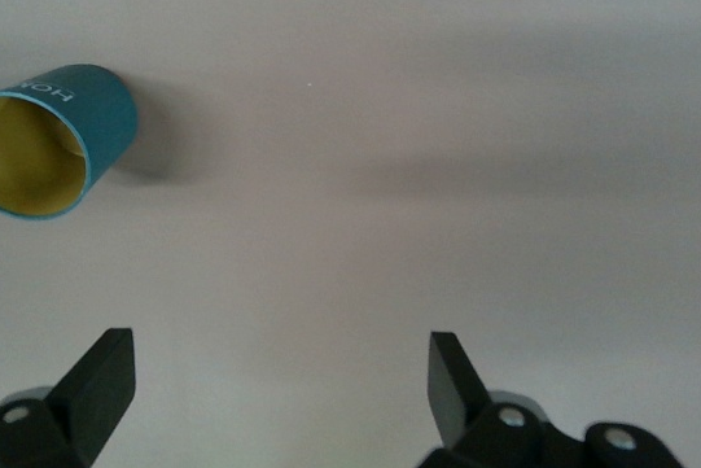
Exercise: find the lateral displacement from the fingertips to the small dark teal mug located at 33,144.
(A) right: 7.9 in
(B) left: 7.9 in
B
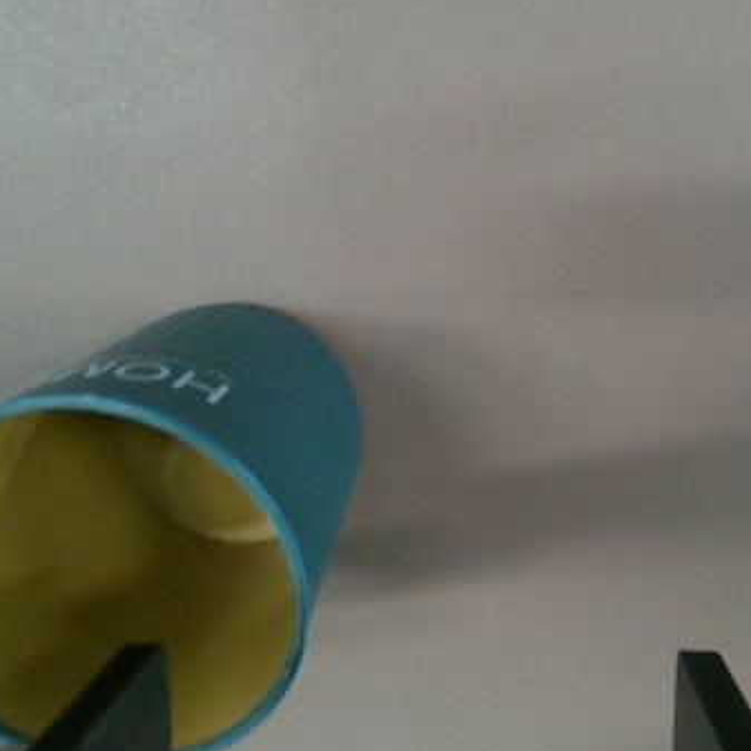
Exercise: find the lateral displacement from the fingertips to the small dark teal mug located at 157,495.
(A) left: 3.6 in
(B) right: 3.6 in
A
